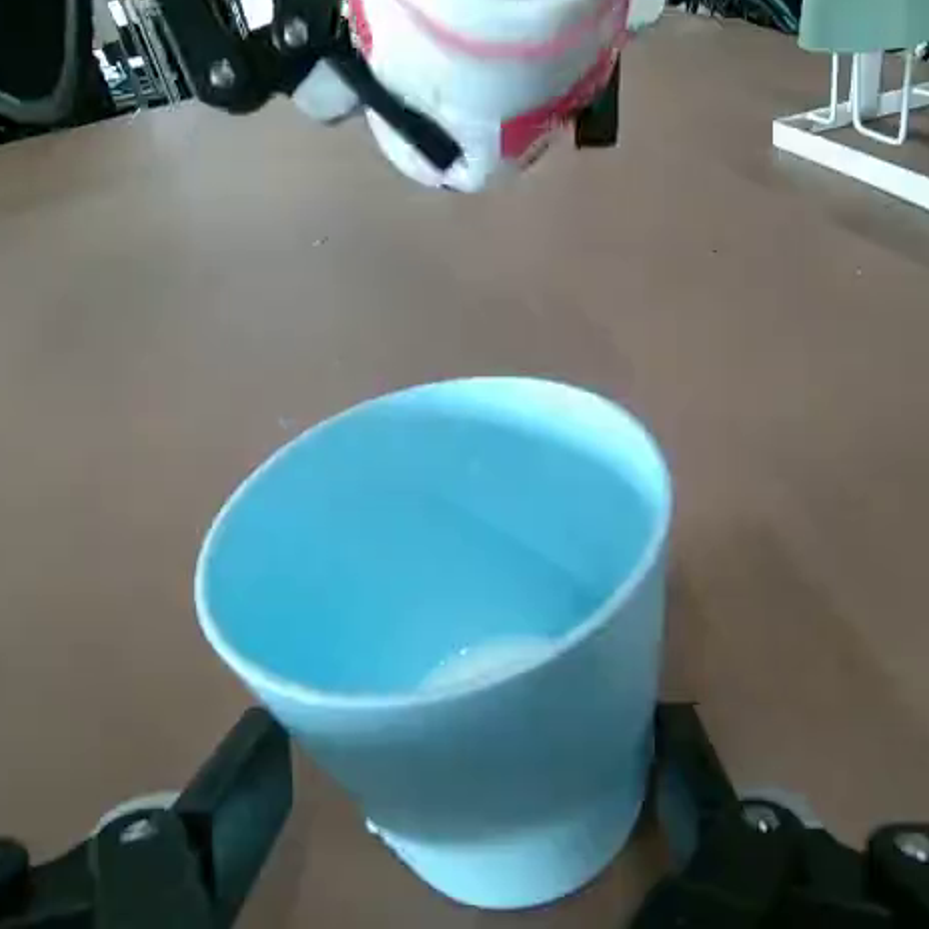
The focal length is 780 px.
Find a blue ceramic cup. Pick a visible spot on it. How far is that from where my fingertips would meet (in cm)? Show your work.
Where the fingertips would meet: pixel (476, 723), depth ≈ 15.6 cm
Blue ceramic cup: pixel (429, 583), depth ≈ 17.0 cm
Ahead = object depth - fingertip depth = 17.0 - 15.6 = 1.4 cm
Right of the fingertips ≈ -1.1 cm
Down from the fingertips ≈ -2.6 cm
Distance = √(ahead² + right² + down²) = √(1.4² + (-1.1)² + (-2.6)²) = 3.2 cm
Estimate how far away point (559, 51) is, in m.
0.15
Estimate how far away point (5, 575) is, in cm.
26.8
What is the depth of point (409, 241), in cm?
47.2
